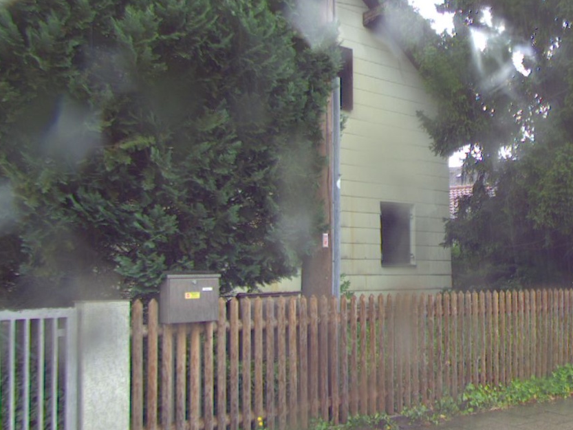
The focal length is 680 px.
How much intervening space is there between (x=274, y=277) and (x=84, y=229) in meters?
1.42

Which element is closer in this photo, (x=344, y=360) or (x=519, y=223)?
(x=344, y=360)

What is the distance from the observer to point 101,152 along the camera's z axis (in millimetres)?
5361

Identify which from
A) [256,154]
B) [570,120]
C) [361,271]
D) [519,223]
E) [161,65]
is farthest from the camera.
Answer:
[361,271]

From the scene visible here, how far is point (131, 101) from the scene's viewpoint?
454 cm

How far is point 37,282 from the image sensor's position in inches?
234

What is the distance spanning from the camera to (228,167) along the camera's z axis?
4.92 meters

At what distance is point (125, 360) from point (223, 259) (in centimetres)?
112

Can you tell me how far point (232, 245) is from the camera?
616 centimetres

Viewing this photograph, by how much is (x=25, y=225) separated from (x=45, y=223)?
12 cm

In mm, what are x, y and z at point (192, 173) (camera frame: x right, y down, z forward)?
(-607, -263, 4738)

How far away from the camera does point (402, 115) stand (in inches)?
500

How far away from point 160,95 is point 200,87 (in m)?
0.27

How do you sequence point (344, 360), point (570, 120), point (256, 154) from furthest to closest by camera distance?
point (570, 120) > point (344, 360) > point (256, 154)

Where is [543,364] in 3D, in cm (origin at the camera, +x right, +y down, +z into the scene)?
(266, 148, 670)

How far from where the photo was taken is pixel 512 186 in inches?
388

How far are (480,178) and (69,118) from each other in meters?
8.61

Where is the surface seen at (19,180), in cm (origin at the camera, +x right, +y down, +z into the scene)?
(-156, -19, 439)

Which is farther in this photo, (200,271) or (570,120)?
(570,120)

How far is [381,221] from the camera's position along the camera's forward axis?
12288 mm

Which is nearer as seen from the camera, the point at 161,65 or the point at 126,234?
the point at 161,65

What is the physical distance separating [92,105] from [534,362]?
5.25 m

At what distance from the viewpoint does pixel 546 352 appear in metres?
6.77
